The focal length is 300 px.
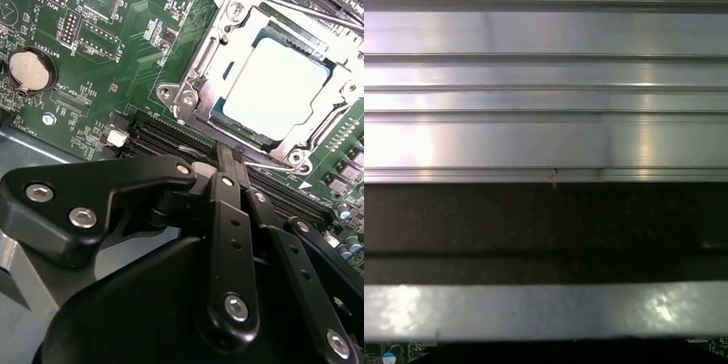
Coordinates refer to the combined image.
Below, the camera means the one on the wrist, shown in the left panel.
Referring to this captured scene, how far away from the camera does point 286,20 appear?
0.136m

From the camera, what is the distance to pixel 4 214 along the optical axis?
0.231 ft

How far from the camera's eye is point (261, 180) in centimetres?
18.3

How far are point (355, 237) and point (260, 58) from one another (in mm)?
144

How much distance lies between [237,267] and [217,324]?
0.018 meters

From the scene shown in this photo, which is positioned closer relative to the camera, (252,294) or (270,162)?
(252,294)

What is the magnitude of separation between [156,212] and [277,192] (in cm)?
10.6

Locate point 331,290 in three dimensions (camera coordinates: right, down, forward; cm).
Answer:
(4.9, 3.6, 9.6)

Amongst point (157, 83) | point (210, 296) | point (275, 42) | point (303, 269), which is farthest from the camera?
point (157, 83)

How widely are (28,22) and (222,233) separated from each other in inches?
5.64

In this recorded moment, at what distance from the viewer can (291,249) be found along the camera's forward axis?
3.61 inches

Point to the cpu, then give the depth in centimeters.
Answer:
(277, 84), 14.6 centimeters

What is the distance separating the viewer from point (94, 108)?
0.560 feet

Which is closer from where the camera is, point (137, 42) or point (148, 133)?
point (137, 42)

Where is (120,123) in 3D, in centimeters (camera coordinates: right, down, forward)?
(-3.1, -3.0, 15.5)

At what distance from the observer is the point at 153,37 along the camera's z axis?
0.485 ft

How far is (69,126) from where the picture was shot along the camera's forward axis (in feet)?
0.585

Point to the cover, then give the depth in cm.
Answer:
(208, 68), 14.7 cm

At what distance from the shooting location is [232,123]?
0.165 meters
